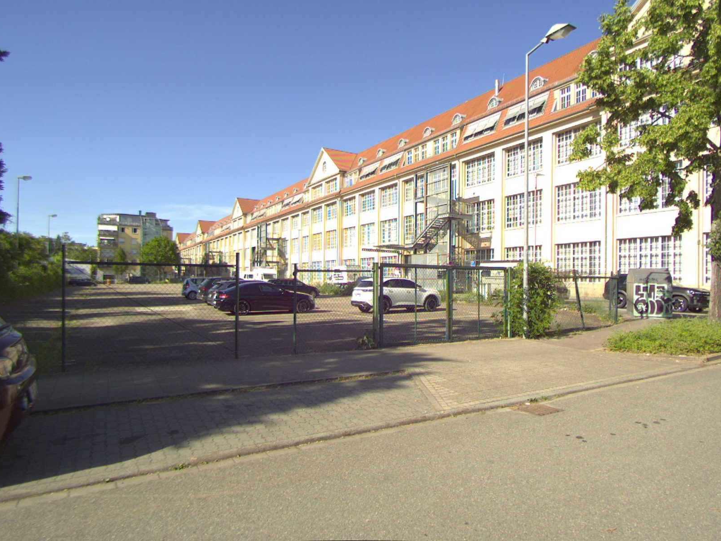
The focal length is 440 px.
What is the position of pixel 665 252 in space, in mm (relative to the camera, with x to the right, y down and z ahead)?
(23113, -1286, 33657)

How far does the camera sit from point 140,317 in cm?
1764

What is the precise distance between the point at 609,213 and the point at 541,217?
22.2 ft

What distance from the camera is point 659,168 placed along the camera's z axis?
10469mm

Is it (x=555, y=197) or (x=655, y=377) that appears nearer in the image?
(x=655, y=377)

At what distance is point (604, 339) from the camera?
33.1 feet

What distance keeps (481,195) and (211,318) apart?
39.1 meters

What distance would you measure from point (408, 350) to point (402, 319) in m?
7.03

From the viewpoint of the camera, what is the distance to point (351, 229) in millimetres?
75509

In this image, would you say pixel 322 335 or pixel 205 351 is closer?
pixel 205 351

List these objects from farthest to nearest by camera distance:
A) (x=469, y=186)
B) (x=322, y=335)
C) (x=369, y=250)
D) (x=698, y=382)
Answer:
(x=369, y=250) > (x=469, y=186) > (x=322, y=335) > (x=698, y=382)

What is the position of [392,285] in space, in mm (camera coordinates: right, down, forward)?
(1494, 652, 20608)

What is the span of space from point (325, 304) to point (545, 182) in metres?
28.0

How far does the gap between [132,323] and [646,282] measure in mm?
18644

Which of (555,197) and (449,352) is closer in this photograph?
(449,352)

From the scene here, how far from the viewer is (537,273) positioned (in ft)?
38.9

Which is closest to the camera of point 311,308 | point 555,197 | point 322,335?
point 322,335

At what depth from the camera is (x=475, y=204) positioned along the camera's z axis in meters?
51.0

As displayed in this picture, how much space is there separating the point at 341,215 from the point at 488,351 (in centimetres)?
7022

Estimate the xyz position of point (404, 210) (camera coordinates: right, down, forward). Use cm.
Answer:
(613, -802, 6216)

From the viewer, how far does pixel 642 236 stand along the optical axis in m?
35.3

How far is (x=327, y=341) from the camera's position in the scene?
1065 cm

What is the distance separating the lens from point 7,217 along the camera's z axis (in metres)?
30.4
